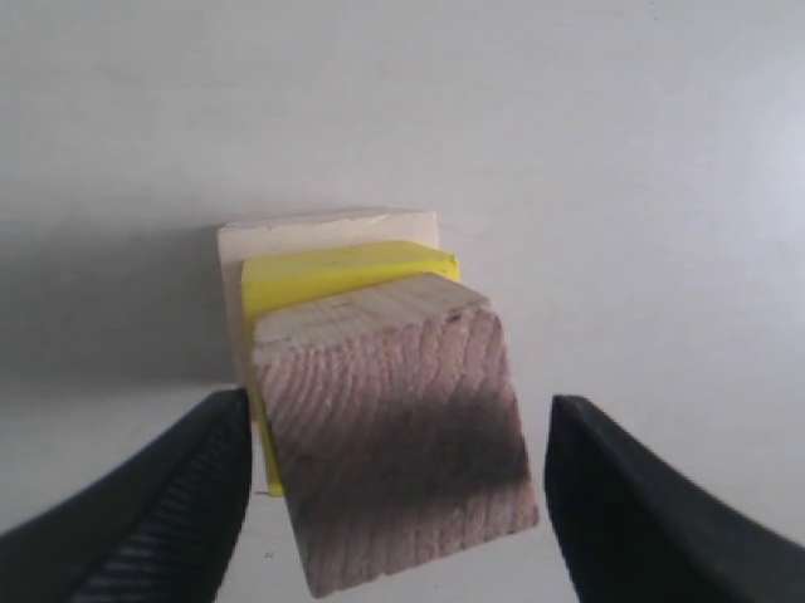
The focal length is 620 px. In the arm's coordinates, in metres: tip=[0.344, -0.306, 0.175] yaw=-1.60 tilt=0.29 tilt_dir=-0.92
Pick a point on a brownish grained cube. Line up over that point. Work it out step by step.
Brownish grained cube: at (390, 398)
Spot straight below the gripper: (408, 438)
Offset right in the picture ≈ -0.003 m
Offset up in the picture ≈ 0.009 m
Picture right, in the arm's axes = (cos(yaw), sin(yaw)) = (cos(-1.60), sin(-1.60)) = (-0.029, -1.000)
Picture up, in the arm's axes = (-sin(yaw), cos(yaw)) = (1.000, -0.029)
Move = offset right × picture right + offset up × picture up = -0.003 × (-0.029, -1.000) + 0.009 × (1.000, -0.029) = (0.009, 0.003) m
Target = tip + move = (0.344, -0.306) + (0.009, 0.003) = (0.353, -0.303) m
Distance to move = √(0.009² + 0.003²) = 0.009 m
Lined up before moving (within 0.02 m)? 0.009 < 0.02, so yes
